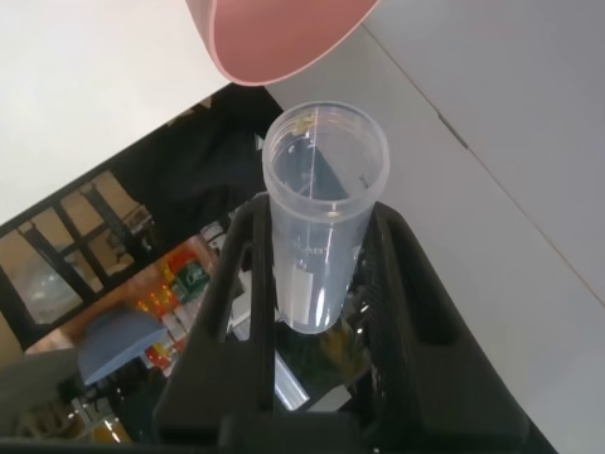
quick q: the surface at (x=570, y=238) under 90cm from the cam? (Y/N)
Y.
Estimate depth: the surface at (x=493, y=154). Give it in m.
Approximately 0.392m.
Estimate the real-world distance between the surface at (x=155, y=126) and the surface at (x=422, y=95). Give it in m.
Approximately 0.266m.
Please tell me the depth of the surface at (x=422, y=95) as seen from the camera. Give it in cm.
Approximately 42.4cm.
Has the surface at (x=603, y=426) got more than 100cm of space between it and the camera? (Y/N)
N.
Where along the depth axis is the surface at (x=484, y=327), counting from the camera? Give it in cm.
Approximately 59.4cm.
